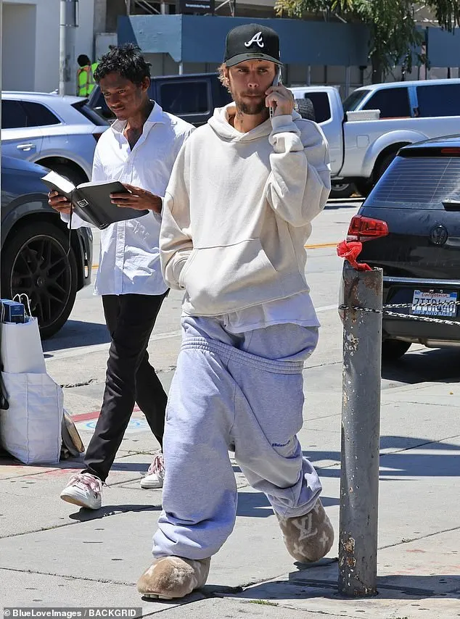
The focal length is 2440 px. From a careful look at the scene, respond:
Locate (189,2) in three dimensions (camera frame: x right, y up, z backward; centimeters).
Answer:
(-102, 782, -6209)

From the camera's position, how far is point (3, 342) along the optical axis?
42.0 ft

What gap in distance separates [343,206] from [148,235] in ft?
113

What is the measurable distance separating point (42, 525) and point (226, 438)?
7.46 ft

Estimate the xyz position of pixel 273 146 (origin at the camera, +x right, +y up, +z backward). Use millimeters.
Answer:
(148, 548, -8211)

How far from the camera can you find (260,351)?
8.34 metres

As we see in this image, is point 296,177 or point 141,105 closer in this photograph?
point 296,177

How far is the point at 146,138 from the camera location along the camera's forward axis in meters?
11.3

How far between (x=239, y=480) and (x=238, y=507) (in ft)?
3.49

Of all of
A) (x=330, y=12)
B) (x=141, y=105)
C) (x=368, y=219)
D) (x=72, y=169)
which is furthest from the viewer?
(x=330, y=12)

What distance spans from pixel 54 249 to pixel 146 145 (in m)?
8.43

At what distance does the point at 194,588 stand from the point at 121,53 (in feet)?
12.5

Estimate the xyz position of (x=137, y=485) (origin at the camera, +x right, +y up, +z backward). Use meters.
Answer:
(-0.45, -0.86, -11.90)

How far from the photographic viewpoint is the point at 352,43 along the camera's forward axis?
232 ft

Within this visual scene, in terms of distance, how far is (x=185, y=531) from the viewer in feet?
26.8

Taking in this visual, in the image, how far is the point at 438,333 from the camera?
672 inches

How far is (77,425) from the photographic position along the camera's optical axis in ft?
48.3

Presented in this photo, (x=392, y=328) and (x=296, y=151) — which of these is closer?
(x=296, y=151)

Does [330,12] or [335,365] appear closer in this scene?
[335,365]

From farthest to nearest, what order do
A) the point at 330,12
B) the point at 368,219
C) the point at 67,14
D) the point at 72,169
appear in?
the point at 330,12 > the point at 67,14 > the point at 72,169 > the point at 368,219

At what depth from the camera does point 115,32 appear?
216ft

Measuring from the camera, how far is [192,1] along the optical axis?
62.2 m

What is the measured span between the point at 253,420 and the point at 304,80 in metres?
63.8
